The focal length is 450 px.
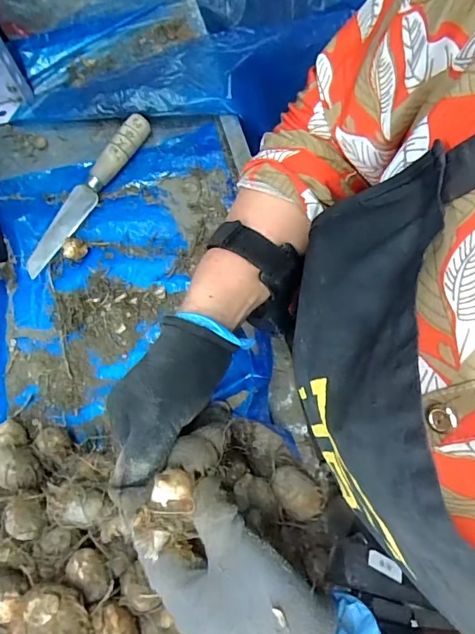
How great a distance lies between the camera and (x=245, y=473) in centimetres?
39.4

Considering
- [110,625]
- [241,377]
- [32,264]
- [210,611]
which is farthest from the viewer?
[32,264]

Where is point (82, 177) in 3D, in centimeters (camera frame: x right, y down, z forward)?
(-17.2, -15.4, 49.2)

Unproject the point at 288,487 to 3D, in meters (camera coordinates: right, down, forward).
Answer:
(0.045, 0.150, 0.393)

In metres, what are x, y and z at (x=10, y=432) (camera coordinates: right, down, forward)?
(-0.211, 0.107, 0.411)

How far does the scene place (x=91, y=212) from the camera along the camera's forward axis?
0.49 meters

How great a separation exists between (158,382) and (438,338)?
0.16 meters

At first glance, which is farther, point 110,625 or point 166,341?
point 110,625

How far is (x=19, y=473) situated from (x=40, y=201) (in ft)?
0.95

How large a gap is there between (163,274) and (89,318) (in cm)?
8.9

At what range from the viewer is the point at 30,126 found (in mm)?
516

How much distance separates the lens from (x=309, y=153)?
0.31 meters

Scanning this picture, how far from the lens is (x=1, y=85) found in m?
0.51

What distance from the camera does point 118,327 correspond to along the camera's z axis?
1.500 ft

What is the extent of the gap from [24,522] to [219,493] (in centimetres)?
18.7

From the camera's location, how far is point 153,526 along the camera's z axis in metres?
0.25

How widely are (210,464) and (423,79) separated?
23.8cm

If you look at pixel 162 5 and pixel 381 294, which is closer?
pixel 381 294

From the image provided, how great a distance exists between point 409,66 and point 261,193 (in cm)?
11.8

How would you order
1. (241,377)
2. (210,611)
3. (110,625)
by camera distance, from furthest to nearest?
(241,377) > (110,625) > (210,611)

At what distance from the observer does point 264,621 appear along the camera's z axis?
0.24 meters

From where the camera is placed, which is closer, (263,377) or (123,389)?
(123,389)

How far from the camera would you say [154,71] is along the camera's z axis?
1.614 ft
